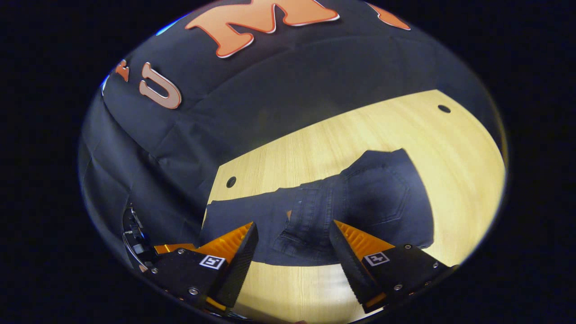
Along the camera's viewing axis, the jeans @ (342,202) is 9 inches out.
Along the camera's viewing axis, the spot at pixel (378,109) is 15 inches out.
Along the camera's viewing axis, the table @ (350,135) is 15 inches out.
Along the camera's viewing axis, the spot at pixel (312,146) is 17 inches out.
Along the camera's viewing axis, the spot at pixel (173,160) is 24 inches out.
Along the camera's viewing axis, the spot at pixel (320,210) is 10 inches out.
